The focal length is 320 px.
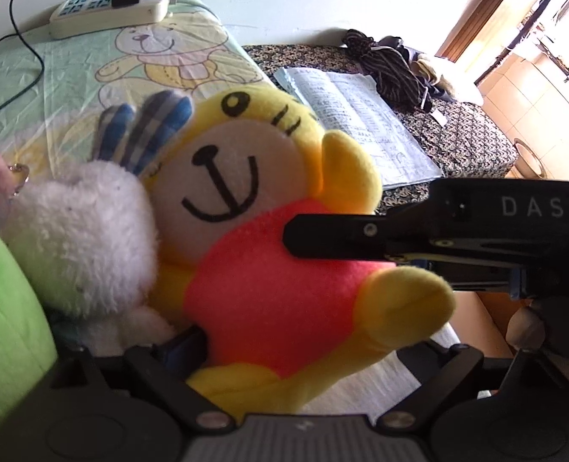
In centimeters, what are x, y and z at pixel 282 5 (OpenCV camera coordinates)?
(-1.3, -45.6, 51.9)

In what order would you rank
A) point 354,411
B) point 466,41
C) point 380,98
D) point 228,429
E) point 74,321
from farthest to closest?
point 466,41, point 380,98, point 354,411, point 74,321, point 228,429

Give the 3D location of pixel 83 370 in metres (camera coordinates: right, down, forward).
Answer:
(-0.060, 0.040, 0.073)

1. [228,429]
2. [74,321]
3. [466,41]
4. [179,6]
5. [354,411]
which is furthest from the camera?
[466,41]

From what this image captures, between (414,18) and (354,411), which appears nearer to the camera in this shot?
(354,411)

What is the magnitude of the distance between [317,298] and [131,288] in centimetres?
6.9

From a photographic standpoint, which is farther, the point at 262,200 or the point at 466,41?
the point at 466,41

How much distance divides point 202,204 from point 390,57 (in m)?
0.677

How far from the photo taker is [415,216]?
0.096 meters

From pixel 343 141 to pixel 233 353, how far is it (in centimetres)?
10.1

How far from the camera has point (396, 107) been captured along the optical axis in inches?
23.52

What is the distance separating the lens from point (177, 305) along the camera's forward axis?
0.420 feet

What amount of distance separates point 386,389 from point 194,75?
12.65 inches

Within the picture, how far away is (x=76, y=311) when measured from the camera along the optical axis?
0.090 meters

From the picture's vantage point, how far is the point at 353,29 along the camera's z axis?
633 mm

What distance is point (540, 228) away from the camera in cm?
6.4

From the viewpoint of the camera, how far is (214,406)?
2.53 inches

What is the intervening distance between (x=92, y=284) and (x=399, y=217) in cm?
10.6

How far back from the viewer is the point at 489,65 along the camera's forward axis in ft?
3.285

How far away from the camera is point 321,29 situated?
2.050 ft

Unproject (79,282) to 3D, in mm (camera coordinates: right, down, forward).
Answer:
(-68, 16, 88)

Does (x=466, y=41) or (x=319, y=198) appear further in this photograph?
(x=466, y=41)

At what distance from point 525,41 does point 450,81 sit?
2.132ft
